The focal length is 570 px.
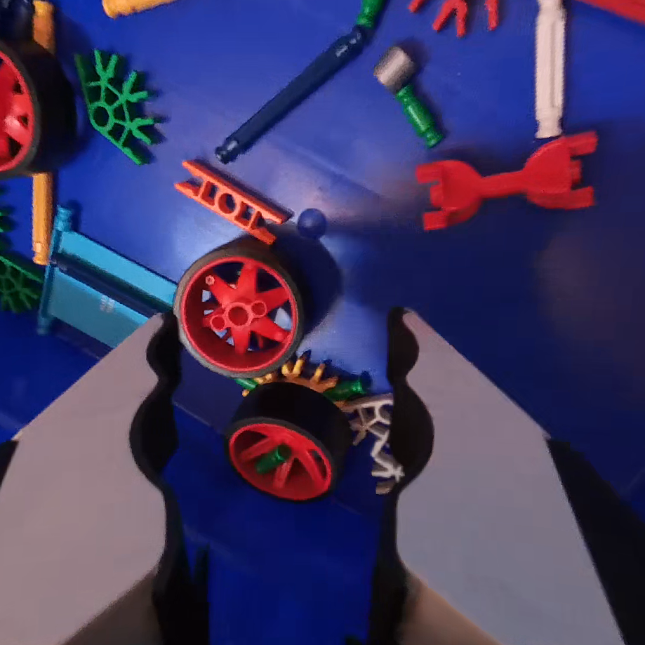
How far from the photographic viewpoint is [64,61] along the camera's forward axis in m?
0.190

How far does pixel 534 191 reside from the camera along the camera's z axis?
15.6cm

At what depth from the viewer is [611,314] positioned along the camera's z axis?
170 millimetres

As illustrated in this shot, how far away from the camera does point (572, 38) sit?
0.153 m

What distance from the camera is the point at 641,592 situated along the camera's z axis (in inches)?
2.67

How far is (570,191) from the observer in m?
0.157

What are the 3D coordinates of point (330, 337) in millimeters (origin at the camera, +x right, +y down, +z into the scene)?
(2, 7, 195)

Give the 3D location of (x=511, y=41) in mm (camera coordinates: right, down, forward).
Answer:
(48, -70, 157)

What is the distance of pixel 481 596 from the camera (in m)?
0.066

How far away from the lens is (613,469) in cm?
18.4

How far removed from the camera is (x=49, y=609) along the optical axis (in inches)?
2.40
